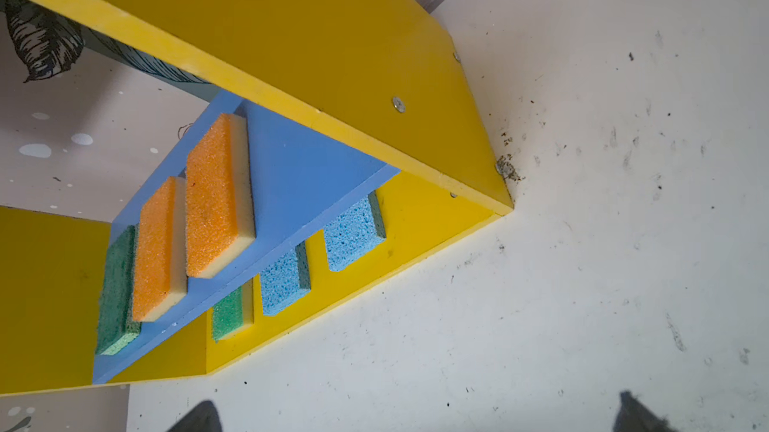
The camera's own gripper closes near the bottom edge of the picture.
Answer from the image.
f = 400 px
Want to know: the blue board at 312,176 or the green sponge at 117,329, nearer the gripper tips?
blue board

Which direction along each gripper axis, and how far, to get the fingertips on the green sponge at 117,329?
left: 0.298 m, down: 0.205 m, forward: 0.238 m

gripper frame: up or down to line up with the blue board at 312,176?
down

